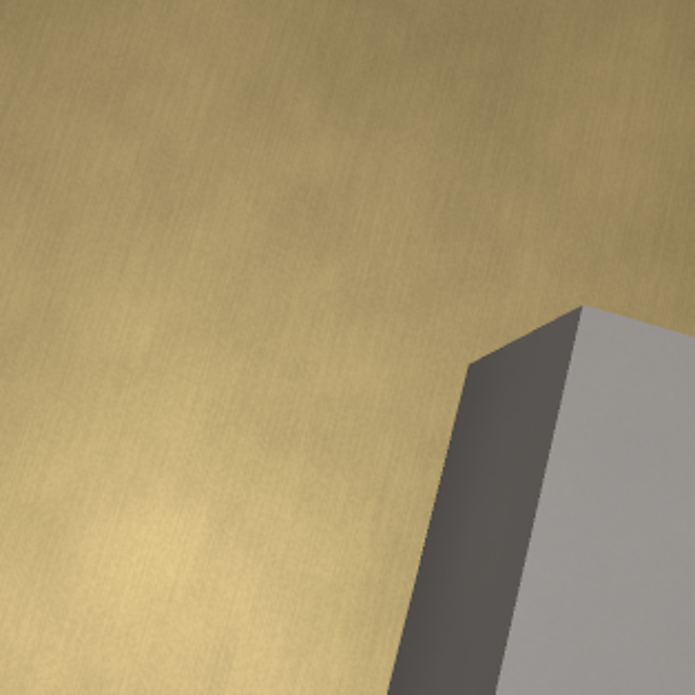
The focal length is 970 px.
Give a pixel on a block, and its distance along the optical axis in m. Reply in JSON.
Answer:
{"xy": [673, 620], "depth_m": 0.123}

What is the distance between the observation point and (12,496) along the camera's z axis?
0.625 ft

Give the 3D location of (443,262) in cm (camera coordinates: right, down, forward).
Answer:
(2.0, -1.8, 20.3)

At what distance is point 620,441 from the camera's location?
0.126 metres

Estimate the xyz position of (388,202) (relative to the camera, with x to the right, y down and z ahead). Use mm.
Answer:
(9, -31, 204)

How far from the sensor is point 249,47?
8.09 inches

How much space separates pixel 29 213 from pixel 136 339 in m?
0.033

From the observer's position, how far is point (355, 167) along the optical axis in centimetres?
20.4

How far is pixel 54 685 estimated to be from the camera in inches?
7.37

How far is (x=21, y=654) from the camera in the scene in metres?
0.187

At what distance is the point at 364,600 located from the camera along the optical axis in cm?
19.3

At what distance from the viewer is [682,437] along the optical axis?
0.126m
